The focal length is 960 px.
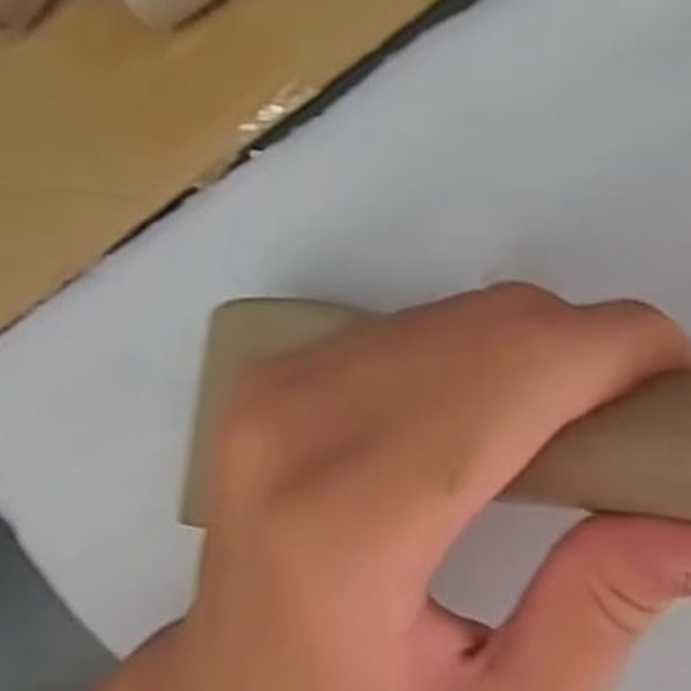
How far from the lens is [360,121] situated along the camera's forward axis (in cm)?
28.2

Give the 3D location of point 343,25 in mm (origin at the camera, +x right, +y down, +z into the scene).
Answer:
(0, -96, 280)

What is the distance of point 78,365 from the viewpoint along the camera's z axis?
0.299 m

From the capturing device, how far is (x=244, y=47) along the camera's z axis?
286 millimetres

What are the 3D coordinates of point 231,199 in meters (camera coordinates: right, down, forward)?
(-0.034, -0.045, 0.292)

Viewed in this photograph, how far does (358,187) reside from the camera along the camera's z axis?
284mm

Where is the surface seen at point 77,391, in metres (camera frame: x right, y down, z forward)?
(-0.080, 0.013, 0.299)

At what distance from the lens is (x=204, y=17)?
0.286 metres

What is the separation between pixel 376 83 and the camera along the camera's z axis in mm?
279

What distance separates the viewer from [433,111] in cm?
27.6

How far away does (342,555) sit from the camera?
144 mm

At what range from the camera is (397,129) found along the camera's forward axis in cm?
27.9
